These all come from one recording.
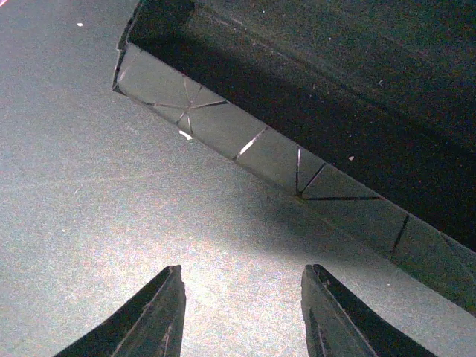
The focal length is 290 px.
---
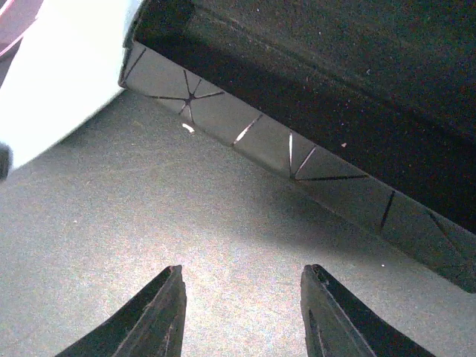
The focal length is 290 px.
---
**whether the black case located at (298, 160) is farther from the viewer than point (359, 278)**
no

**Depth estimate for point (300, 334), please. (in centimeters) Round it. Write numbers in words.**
fourteen centimetres

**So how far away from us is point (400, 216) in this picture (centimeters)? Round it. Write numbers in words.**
ten centimetres

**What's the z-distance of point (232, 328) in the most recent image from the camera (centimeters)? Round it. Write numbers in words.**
fifteen centimetres

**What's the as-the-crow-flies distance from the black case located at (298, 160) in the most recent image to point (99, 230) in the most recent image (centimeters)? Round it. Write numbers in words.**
twelve centimetres

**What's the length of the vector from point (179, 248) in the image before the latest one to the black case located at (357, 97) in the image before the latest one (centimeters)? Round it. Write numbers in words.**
eleven centimetres

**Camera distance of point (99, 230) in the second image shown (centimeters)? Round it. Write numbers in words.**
sixteen centimetres

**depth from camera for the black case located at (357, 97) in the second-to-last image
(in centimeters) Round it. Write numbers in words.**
twelve centimetres

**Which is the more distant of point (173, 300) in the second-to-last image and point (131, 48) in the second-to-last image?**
point (131, 48) in the second-to-last image

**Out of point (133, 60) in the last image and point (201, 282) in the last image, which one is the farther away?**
point (201, 282) in the last image

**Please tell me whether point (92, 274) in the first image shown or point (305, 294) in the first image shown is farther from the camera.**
point (92, 274) in the first image shown

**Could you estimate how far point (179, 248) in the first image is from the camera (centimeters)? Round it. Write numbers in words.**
fourteen centimetres

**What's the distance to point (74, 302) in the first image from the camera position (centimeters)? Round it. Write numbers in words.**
sixteen centimetres

